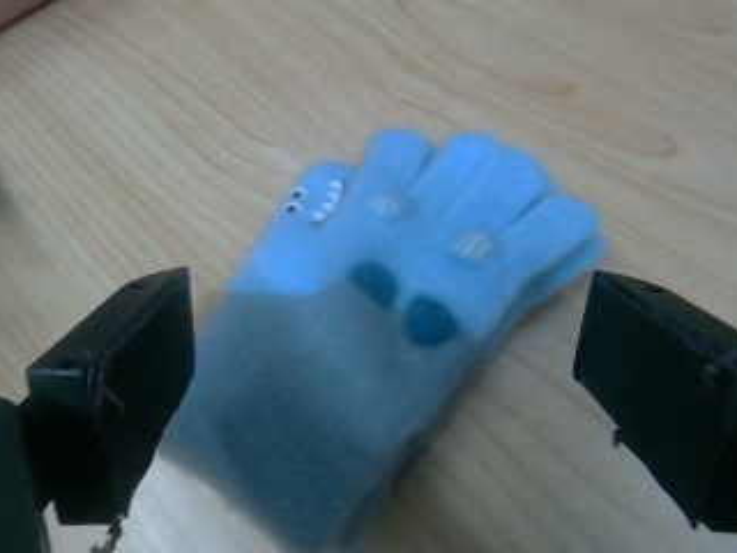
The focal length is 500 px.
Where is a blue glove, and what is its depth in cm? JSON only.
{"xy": [390, 323], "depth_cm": 13.5}
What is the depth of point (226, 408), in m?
0.125
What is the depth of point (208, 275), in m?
0.169
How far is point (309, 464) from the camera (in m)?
0.121
